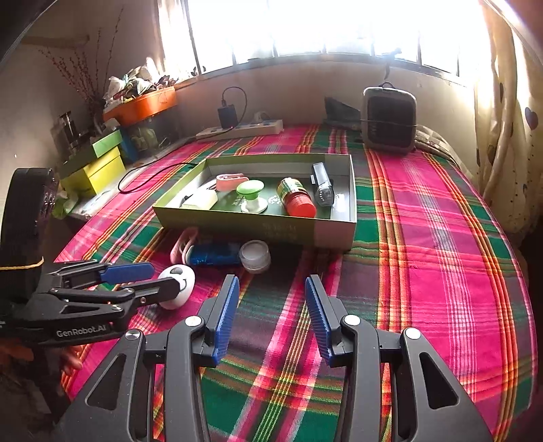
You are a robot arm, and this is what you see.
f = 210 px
Would you say the white cap at (255, 257) is closer to the viewer than the pink clip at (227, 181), or farther from the viewer?
closer
Does the white cap at (255, 257) have a width smaller than 0.5 in? Return a boolean.
False
Image-space vertical direction needed to move the pink clip onto the white cap at (255, 257): up or down?
down
